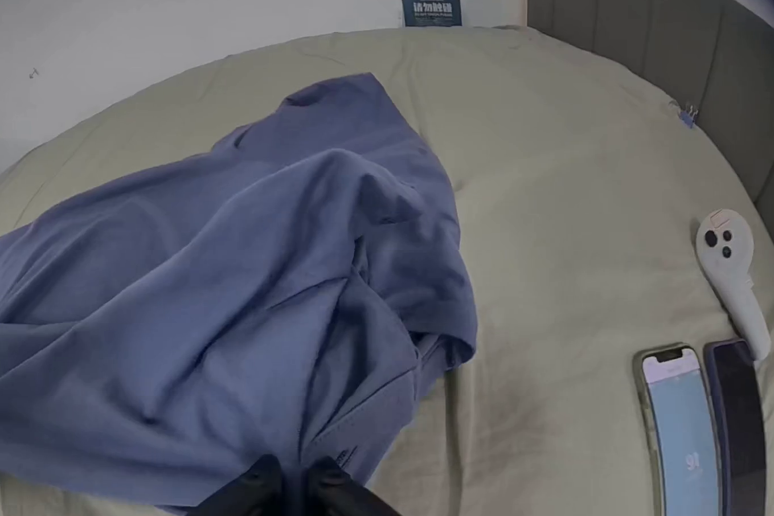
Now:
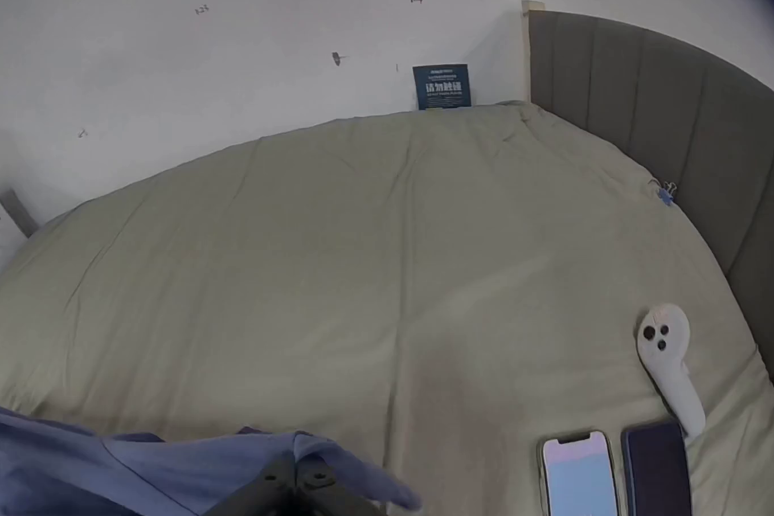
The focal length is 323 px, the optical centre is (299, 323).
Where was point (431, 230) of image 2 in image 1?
[448, 112]
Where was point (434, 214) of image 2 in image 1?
[448, 99]
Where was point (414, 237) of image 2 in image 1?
[429, 117]
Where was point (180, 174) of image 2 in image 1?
[138, 97]
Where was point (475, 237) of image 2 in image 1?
[503, 121]
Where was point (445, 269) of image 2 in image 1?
[475, 148]
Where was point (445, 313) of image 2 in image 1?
[488, 192]
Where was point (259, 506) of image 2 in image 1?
on the gripper
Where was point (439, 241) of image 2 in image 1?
[461, 121]
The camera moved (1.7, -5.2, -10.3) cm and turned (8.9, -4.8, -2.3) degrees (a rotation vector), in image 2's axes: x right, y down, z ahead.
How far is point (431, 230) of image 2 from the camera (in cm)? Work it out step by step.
Same point in image 1: (448, 112)
Lens distortion: too large to triangulate
Estimated depth: about 39.2 cm
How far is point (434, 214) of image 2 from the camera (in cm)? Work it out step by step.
Same point in image 1: (448, 99)
Lens distortion: too large to triangulate
Estimated depth: about 41.3 cm
